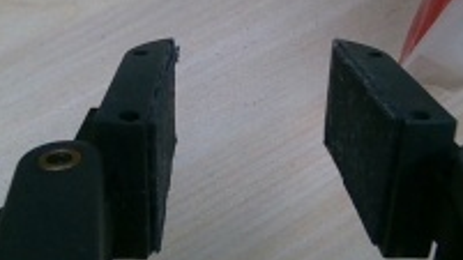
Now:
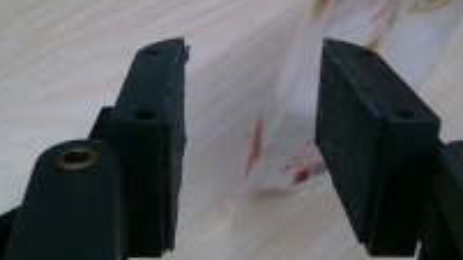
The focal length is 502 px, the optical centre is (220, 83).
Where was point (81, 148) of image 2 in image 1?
on the gripper
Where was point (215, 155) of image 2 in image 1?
[347, 29]
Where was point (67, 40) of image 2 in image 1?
out of view
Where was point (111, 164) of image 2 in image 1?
on the gripper
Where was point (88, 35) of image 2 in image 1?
out of view
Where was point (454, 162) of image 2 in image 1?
on the gripper
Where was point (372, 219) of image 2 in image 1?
on the gripper
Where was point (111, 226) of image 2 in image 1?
on the gripper
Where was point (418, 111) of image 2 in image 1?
on the gripper
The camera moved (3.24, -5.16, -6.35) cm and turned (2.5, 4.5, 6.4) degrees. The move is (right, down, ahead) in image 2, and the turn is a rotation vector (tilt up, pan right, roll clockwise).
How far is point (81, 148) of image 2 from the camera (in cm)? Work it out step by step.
Match in image 1: it moves with the camera, so can't triangulate
Depth by eye ≈ 7.7 cm
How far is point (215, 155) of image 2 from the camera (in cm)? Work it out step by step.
Match in image 1: (347, 29)
Lens distortion: small
With the camera's turn undone = (347, 29) rotated by (-2.5, -4.5, -6.4) degrees = (300, 40)
Parallax in y = 40 − 155 = -115 px
Pixels from centre = 40 − 83 = -43 px
Depth = (focal length × move down − pixels from centre × move ahead) ÷ parallax = (502 × (-5.16) − (-43) × (-6.35)) ÷ (-115) = (-2590.32 − 273.05) ÷ (-115) = -2863.37 ÷ (-115) = 24.9 cm
